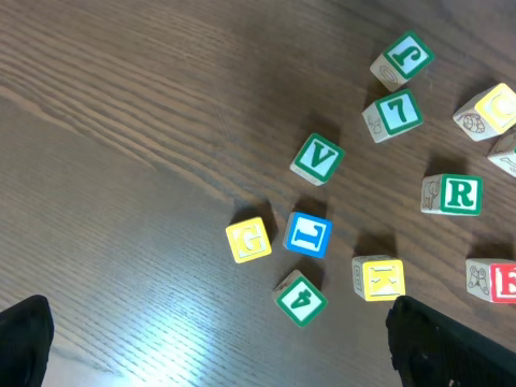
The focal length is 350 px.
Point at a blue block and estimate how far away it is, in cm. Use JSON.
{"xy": [307, 231], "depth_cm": 27.2}
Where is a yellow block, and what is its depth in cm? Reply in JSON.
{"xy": [246, 232], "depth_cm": 27.6}
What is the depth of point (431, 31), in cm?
30.0
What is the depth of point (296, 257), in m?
0.301
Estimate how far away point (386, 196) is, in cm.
29.7
